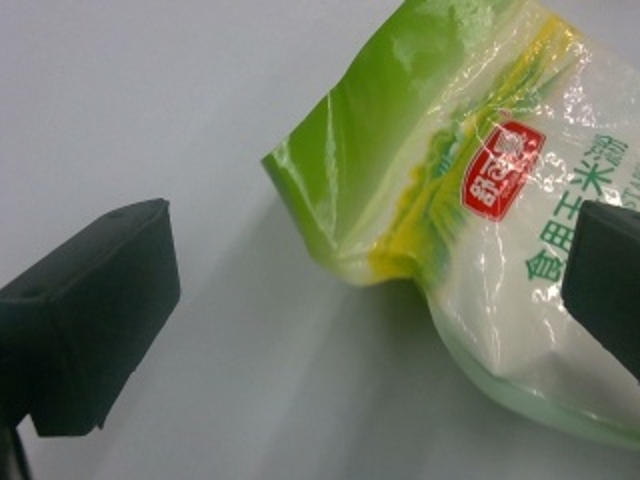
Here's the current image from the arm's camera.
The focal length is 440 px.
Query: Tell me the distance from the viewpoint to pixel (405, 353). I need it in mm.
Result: Approx. 156 millimetres
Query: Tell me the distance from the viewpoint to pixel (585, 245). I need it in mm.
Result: Approx. 83 millimetres
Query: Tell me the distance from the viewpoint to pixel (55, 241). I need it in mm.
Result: Approx. 179 millimetres
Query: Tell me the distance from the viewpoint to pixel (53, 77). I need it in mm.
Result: Approx. 221 millimetres
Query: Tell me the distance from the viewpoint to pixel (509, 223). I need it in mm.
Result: Approx. 134 millimetres
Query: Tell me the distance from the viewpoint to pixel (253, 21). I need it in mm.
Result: Approx. 235 millimetres
